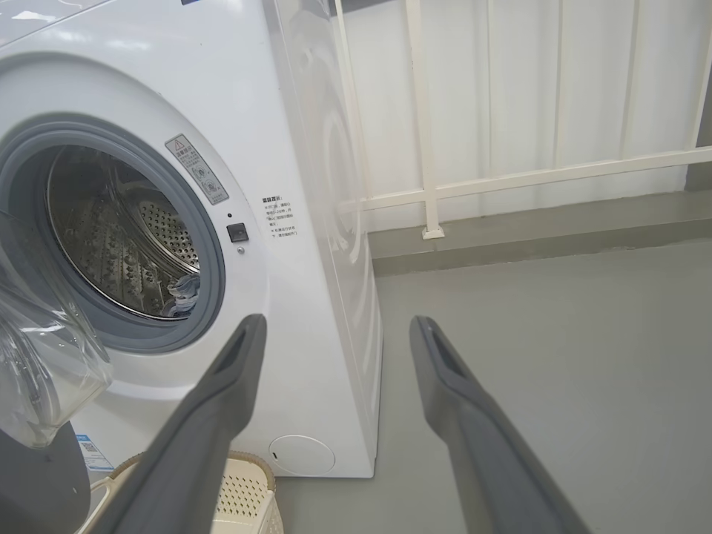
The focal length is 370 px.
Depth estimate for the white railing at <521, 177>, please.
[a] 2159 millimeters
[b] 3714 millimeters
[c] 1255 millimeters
[c]
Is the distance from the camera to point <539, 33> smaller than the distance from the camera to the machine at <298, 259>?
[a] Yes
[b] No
[b]
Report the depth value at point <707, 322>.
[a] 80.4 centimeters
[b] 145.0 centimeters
[a]
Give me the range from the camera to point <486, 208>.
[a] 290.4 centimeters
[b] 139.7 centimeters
[b]
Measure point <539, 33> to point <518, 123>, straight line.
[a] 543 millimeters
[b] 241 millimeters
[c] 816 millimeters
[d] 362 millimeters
[b]
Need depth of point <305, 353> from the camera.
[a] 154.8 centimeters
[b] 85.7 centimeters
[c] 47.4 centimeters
[c]
